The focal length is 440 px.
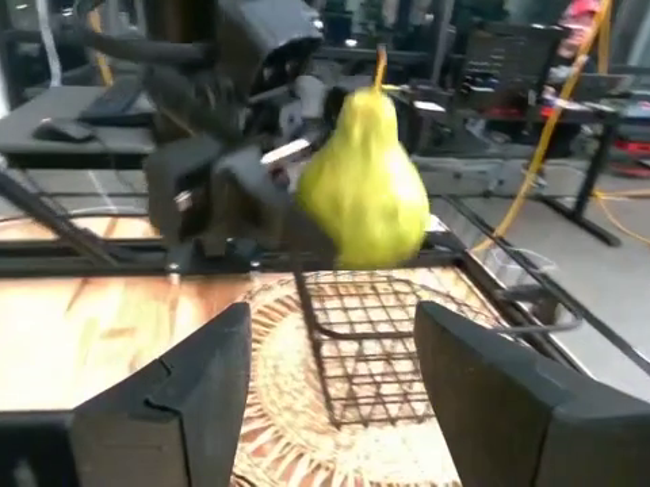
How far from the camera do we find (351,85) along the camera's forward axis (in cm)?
29.4

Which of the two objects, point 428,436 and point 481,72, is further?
point 481,72

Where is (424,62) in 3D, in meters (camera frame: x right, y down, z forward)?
(0.748, -1.372, 3.373)

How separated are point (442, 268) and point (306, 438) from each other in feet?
1.191

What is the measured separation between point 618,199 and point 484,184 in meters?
1.098

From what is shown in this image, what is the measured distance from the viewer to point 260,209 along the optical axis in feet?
0.730

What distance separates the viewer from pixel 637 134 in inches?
163.76

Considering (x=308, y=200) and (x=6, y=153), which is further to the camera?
(x=6, y=153)

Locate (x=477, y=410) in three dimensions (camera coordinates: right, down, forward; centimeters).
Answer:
(2.7, 2.9, 7.9)

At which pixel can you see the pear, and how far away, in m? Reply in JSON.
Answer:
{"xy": [364, 176], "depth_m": 0.185}

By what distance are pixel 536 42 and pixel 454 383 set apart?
2404mm

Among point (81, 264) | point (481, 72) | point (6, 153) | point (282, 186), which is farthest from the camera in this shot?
point (481, 72)

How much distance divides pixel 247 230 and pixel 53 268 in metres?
0.439

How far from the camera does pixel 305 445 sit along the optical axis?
1.222 ft

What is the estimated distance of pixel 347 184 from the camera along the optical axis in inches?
7.36

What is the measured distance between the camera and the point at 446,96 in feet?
7.382

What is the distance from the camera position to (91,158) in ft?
2.718

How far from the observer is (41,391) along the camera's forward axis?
393 mm
